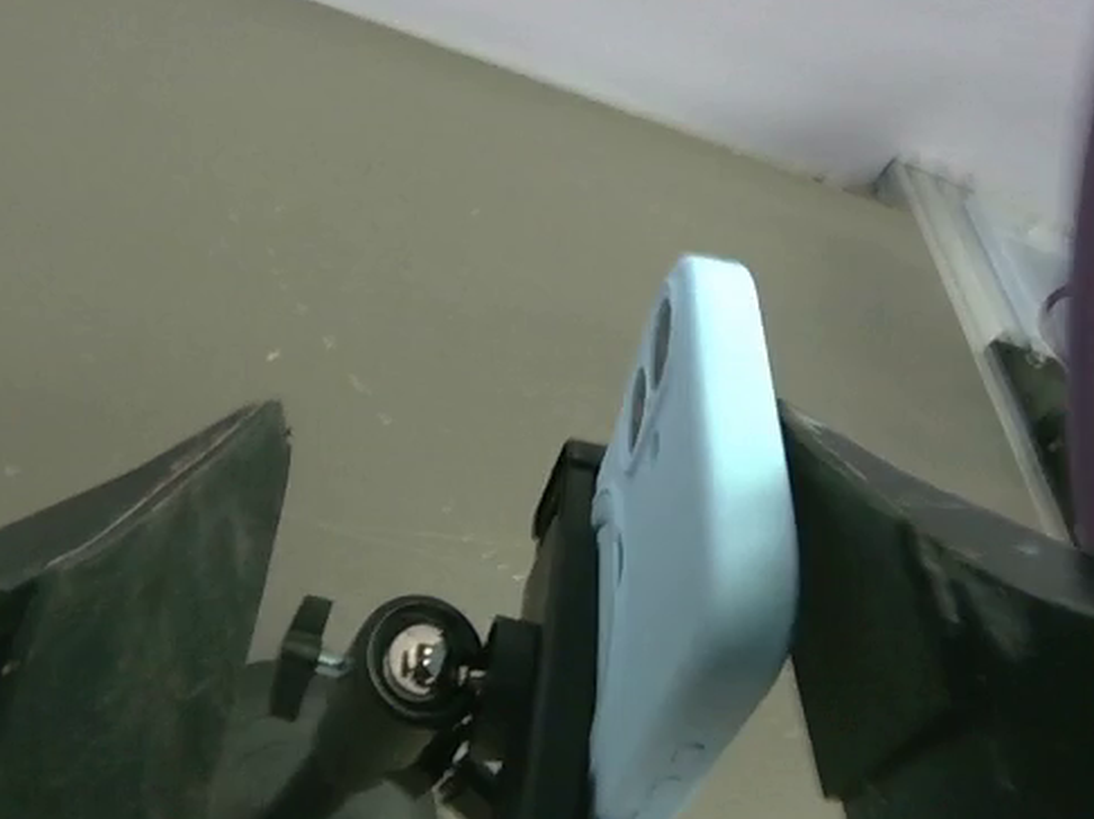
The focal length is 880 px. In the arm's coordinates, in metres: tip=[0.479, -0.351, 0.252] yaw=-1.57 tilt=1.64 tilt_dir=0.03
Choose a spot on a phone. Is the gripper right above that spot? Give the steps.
Phone: pixel (705, 640)
Where the gripper would land: (324, 797)
Error right in the picture ≈ 0.016 m
Error up in the picture ≈ -0.046 m (as if seen from straight overhead; perspective puts the point's pixel above the landing spot)
Picture right, in the arm's axes = (cos(yaw), sin(yaw)) = (cos(-1.57), sin(-1.57)) = (0.001, -1.000)
Picture up, in the arm's axes = (-sin(yaw), cos(yaw)) = (1.000, 0.001)
Move = error right × picture right + error up × picture up = 0.016 × (0.001, -1.000) + (-0.046) × (1.000, 0.001) = (-0.046, -0.016) m
Goal = tip + move = (0.479, -0.351) + (-0.046, -0.016) = (0.433, -0.367) m
Length of the move = √((-0.046)² + (-0.016)²) = 0.049 m
Lined up (within 0.02 m)? 0.049 ≥ 0.02, so no
